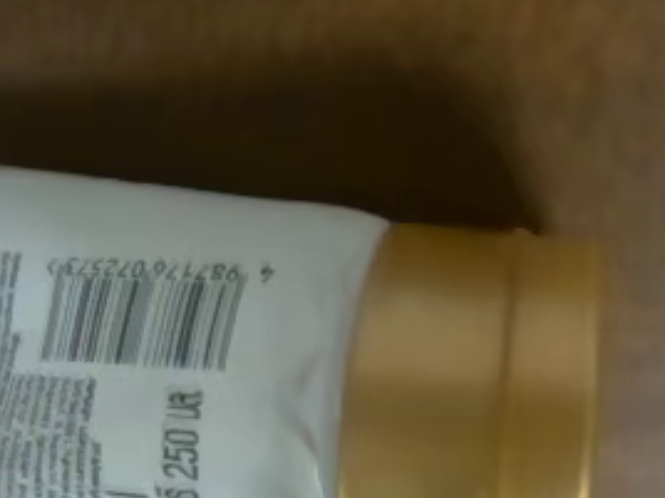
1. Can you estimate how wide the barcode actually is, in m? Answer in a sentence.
It's about 0.012 m across.
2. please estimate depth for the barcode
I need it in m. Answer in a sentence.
It's roughly 0.106 m from the lens.
